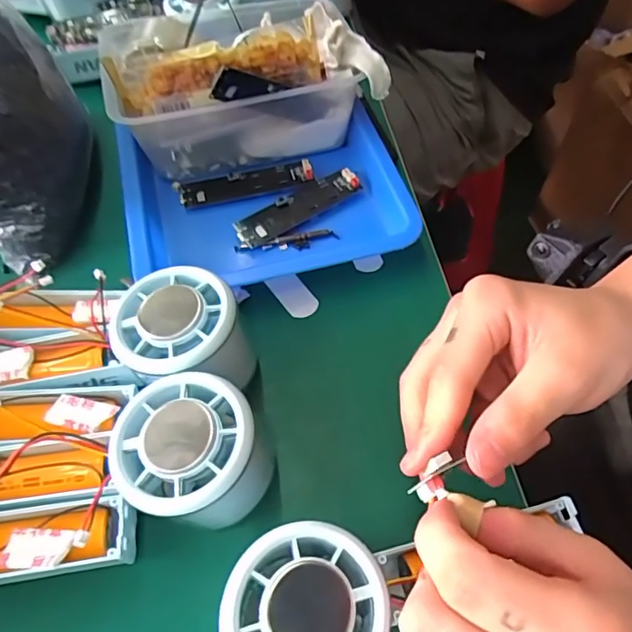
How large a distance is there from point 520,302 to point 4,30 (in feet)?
1.037

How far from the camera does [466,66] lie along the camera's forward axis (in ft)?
2.041

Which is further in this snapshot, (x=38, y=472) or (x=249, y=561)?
(x=38, y=472)

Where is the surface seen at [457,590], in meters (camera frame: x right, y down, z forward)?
(0.043, 0.082, 0.153)

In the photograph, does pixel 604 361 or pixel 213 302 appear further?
pixel 213 302

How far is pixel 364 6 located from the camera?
25.64 inches

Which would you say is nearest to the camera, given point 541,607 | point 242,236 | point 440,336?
point 541,607

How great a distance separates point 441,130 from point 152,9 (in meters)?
0.389

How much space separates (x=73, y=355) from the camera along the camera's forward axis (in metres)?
0.265

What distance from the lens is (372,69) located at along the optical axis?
0.327m

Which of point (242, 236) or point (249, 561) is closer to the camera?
point (249, 561)

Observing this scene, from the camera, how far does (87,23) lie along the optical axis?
40.5 cm

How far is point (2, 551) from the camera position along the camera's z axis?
0.219 meters

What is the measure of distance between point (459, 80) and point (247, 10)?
1.173 feet

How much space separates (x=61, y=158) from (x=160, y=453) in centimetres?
20.5

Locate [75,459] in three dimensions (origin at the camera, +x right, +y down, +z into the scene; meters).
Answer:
(-0.105, 0.063, 0.237)

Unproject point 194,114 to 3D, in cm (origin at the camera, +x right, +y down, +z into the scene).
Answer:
(-7.2, -12.1, 31.3)

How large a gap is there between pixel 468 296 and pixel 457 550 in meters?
0.104

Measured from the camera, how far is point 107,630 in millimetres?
232

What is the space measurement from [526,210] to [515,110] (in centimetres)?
66.2

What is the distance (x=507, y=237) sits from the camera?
1.316 metres

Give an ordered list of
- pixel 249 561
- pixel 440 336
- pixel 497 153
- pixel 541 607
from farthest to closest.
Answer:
pixel 497 153 > pixel 440 336 > pixel 249 561 > pixel 541 607

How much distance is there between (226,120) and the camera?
32.7cm
